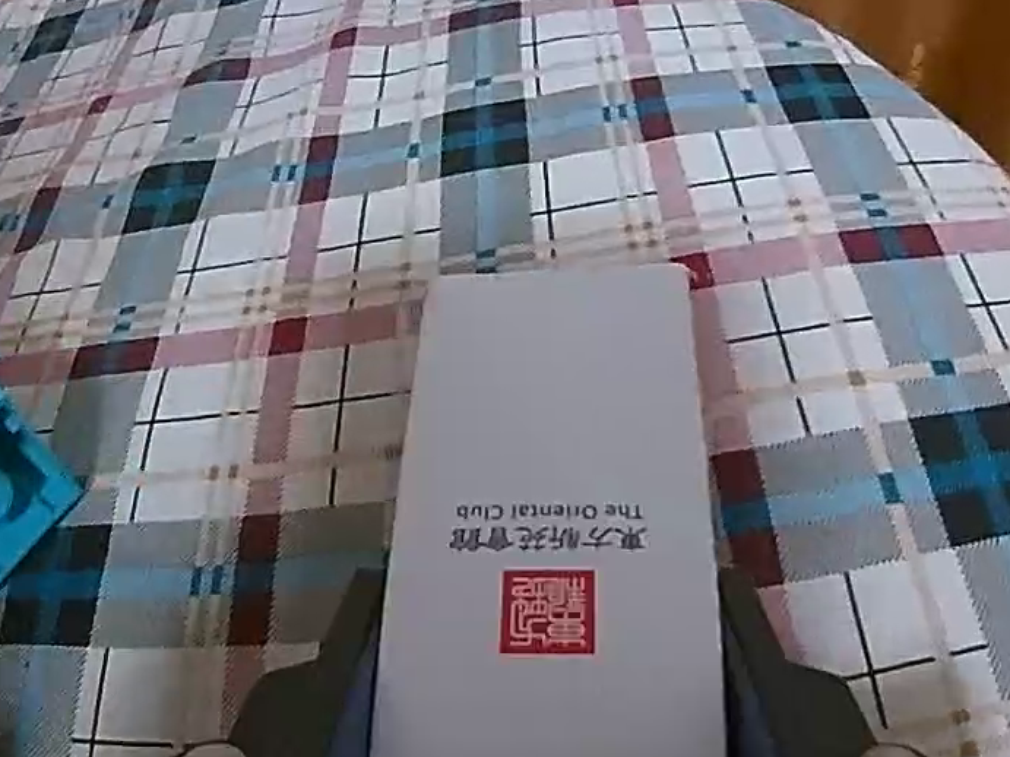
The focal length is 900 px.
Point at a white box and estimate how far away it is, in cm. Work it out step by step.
Position in the image: (553, 598)
Opposite edges: (392, 551), (713, 535)
Size in the image = sqrt((713 - 392)^2 + (551 - 535)^2) = 321 px
Real size: about 3.9 cm
Depth = focal length * real size / size in the image = 900 * 3.9 / 321 = 10.9 cm
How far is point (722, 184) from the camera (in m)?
0.186
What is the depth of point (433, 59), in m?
0.230
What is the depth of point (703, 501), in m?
0.108
